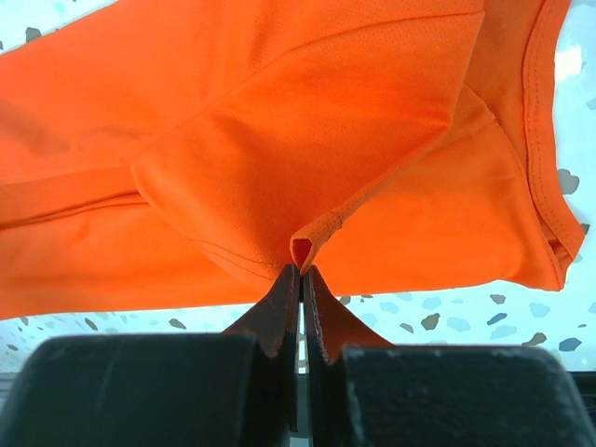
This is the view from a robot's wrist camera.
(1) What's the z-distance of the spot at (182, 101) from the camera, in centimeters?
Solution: 22.4 centimeters or so.
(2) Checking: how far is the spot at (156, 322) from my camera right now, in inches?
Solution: 15.1 inches from the camera.
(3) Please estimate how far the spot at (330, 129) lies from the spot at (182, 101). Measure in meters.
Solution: Around 0.095 meters, point to point.
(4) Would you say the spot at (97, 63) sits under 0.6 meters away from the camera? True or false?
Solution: True
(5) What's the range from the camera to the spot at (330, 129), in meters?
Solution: I'd say 0.197 meters.
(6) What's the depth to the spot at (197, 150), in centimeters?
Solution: Somewhere near 22.1 centimeters.
